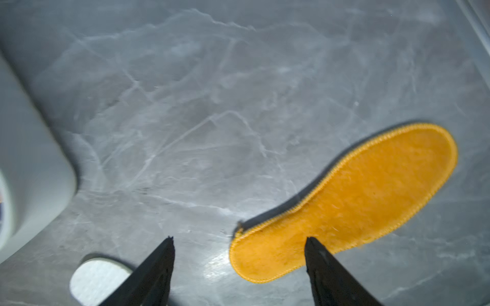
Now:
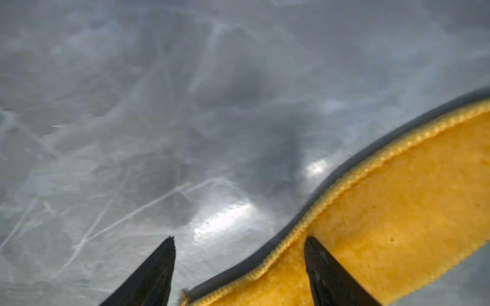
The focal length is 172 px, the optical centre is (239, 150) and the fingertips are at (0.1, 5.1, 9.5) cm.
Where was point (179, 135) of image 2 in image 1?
[213, 88]
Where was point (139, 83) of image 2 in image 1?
[197, 65]
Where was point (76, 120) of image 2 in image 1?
[166, 83]
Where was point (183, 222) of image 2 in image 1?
[210, 140]
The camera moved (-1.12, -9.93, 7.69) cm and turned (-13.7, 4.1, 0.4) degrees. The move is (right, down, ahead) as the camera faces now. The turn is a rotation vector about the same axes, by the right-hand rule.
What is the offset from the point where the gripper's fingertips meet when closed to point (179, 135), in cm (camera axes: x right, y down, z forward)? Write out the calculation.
Same point in image 1: (213, 88)
Lens distortion: small, but non-square pixels can throw off triangulation
Estimated depth ≈ 9.1 cm
Right of the camera = (x − centre x) × depth ÷ focal length = (179 − 239) × 9.1 ÷ 172 = -3.2 cm
Down from the camera = (y − centre y) × depth ÷ focal length = (135 − 150) × 9.1 ÷ 172 = -0.8 cm
From the fingertips = (right, down, depth) − fingertips = (-3.2, -0.8, 9.1) − (0.1, 5.1, 9.5) = (-3.3, -5.9, -0.4) cm
Is that point where the fingertips would close? no
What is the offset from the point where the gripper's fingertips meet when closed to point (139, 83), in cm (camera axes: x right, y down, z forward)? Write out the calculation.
Same point in image 1: (197, 65)
Lens distortion: small, but non-square pixels can throw off triangulation
Estimated depth ≈ 8.2 cm
Right of the camera ≈ -4.8 cm
Down from the camera ≈ -3.0 cm
From the fingertips = (right, down, depth) − fingertips = (-4.8, -3.0, 8.2) − (0.1, 5.1, 9.5) = (-4.9, -8.1, -1.3) cm
Is that point where the fingertips would close? no
